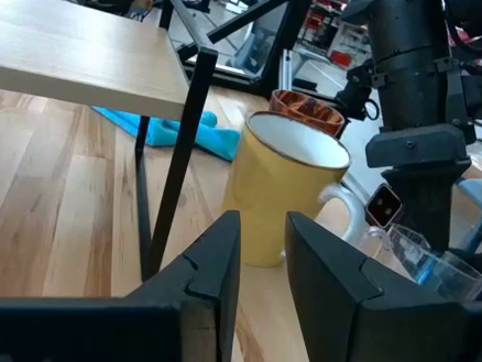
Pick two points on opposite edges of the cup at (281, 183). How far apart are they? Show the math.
True span ~ 11.2 cm
Edge pixels: (223, 201), (349, 164)
Span in the image = sqrt((349 - 223)**2 + (201 - 164)**2) = 131 px
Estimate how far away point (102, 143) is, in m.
0.42
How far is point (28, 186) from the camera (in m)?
0.32
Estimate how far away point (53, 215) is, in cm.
29.8
